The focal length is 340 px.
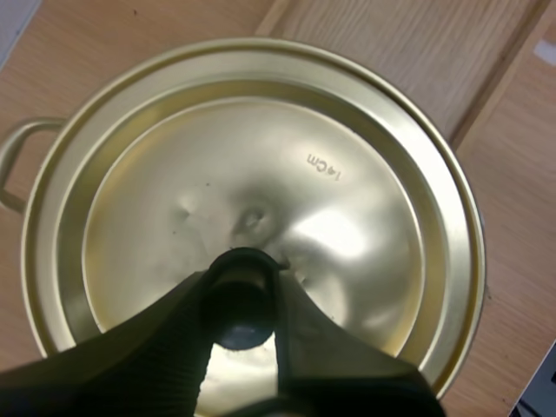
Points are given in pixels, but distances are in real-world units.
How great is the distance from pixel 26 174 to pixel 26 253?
0.475ft

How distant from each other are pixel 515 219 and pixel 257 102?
0.22 metres

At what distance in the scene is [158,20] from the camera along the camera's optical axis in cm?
24.1

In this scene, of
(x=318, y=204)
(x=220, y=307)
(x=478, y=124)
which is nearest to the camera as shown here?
(x=220, y=307)

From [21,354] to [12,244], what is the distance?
81 millimetres

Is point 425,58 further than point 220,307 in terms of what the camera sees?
Yes

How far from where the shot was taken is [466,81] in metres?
0.24

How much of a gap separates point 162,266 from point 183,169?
0.133ft

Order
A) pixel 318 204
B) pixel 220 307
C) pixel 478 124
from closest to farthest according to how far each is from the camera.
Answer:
pixel 220 307 < pixel 318 204 < pixel 478 124

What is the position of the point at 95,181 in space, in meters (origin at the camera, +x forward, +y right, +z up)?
(0.132, -0.074, 0.010)

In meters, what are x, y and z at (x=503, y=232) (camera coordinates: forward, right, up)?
(0.248, 0.163, -0.019)

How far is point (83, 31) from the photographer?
0.24 metres

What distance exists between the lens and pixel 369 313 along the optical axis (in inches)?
5.46

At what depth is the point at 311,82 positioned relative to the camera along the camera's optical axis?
122 mm

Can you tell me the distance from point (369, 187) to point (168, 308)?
0.277ft

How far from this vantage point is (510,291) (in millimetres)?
250

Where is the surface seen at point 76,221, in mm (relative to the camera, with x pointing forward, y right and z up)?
(133, -82, -6)

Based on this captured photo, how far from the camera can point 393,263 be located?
136 mm

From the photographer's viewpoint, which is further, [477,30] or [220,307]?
[477,30]

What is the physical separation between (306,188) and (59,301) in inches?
4.19

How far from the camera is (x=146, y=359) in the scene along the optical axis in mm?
69

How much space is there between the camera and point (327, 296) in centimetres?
13.9

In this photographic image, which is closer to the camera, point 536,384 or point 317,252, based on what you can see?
point 317,252
